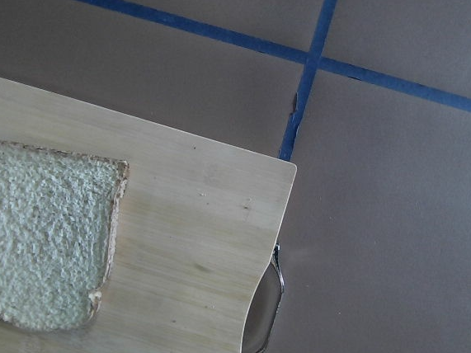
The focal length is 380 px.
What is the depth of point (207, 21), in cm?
30.8
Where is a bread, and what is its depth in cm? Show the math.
Location: (46, 204)
Edge pixels: (26, 328), (55, 150)
Apparent span = √((55 - 26)² + (328 - 150)²) = 180 px
Real span ≈ 13.8 cm
Depth = focal length · real span / apparent span = 380 · 13.8 / 180 = 29.1 cm
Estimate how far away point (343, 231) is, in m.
0.314
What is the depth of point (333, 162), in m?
0.312
